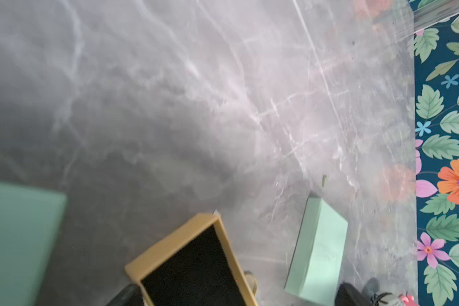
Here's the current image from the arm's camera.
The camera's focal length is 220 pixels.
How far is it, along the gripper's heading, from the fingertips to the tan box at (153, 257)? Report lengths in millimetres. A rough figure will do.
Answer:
18 millimeters
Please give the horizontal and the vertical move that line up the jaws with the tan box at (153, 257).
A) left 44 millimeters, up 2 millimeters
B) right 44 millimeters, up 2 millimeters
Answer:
A
